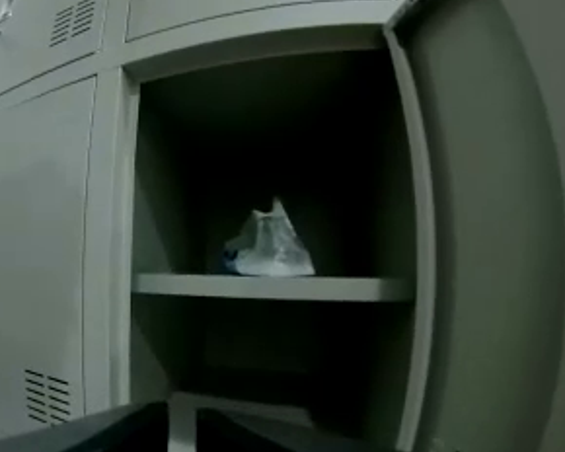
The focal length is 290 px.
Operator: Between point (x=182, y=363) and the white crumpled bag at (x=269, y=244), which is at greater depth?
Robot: Point (x=182, y=363) is deeper.
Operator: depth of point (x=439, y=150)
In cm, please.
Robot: 22 cm.
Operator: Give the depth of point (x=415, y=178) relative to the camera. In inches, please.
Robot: The camera is 9 in from point (x=415, y=178).
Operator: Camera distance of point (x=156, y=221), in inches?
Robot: I'd estimate 15 in.
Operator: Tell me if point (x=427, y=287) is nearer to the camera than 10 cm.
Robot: No.
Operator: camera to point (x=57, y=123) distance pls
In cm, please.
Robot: About 24 cm from the camera.
